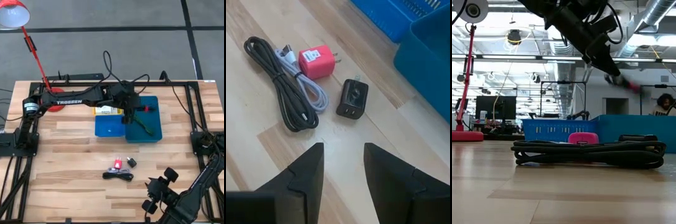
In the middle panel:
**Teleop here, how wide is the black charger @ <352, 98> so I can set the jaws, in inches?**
1.2 inches

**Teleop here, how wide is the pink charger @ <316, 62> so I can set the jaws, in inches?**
1.8 inches

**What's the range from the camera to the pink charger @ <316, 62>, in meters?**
0.258 meters

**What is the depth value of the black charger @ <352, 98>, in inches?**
9.7 inches

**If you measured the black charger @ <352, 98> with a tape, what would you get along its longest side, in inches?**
1.9 inches

